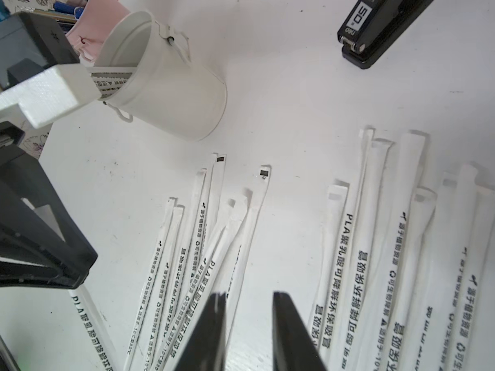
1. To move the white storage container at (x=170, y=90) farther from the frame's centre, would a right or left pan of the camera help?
right
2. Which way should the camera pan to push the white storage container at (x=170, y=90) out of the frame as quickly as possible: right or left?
right
